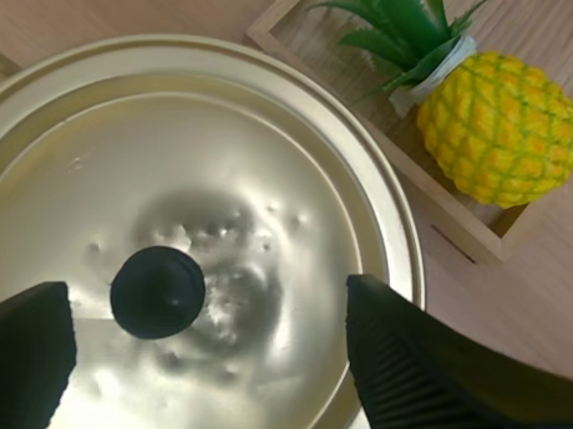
[request] Does the camera see the lid at (270,182) from a shorter distance than the spot at (416,90)? Return a boolean.
[reply] True
[request] Which one is more distant from the lens: the spot at (492,276) or the spot at (193,161)?
[reply] The spot at (492,276).
[request] closest to cam between the spot at (411,86) and the spot at (248,352)?
[reply] The spot at (248,352).
[request] How far is the lid at (270,182) away from the spot at (411,86)?
[reply] About 0.094 meters.
[request] Next, the distance between the spot at (193,161) and the spot at (416,90).
[reply] About 0.108 meters.
